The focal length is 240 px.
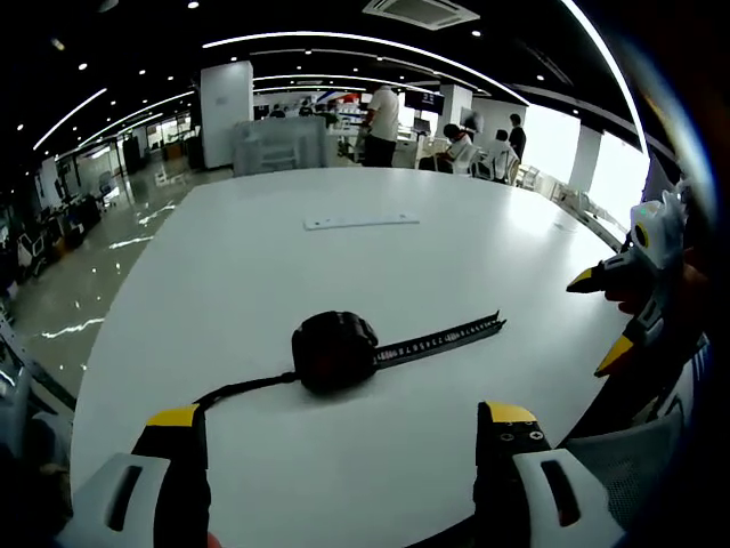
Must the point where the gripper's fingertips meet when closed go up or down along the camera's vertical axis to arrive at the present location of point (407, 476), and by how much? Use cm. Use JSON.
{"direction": "down", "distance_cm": 12.2}

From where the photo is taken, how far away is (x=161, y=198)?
298.2 centimetres

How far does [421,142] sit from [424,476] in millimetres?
4062

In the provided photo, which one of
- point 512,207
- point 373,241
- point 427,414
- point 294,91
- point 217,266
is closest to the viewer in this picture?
point 427,414

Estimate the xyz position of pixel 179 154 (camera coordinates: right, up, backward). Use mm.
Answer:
(-4416, 3412, -4331)

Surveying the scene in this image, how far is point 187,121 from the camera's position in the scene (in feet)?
12.825

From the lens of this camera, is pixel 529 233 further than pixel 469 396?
Yes

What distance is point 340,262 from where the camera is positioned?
0.421 metres

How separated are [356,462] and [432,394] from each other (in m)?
0.114

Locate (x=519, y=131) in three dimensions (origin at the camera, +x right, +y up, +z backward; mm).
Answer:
(2783, 2601, -2679)

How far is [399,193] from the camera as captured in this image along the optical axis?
2.351ft

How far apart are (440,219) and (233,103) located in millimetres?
5297

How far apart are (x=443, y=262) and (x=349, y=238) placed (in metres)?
0.191

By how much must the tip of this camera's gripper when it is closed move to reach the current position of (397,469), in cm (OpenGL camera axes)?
(4.0, -11.6, -6.7)

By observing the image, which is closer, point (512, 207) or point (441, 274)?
point (441, 274)

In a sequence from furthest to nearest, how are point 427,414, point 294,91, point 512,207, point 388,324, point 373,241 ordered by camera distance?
point 294,91 → point 512,207 → point 373,241 → point 388,324 → point 427,414

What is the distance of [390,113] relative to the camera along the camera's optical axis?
7.064 ft

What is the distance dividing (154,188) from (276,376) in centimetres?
529.2

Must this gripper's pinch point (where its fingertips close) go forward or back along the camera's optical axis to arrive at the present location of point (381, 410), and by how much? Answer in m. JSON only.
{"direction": "forward", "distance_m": 0.117}

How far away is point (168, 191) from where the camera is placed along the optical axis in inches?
126.41

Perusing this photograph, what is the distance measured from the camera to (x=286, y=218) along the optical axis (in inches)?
21.33

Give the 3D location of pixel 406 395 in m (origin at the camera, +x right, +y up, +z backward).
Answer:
(0.060, -0.119, -0.245)

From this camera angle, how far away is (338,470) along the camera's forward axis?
0.182m

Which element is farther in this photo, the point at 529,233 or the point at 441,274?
the point at 529,233

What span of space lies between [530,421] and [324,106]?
260.71 inches

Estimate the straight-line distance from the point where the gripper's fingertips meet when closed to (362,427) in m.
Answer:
0.131

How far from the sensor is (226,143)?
391.4 cm
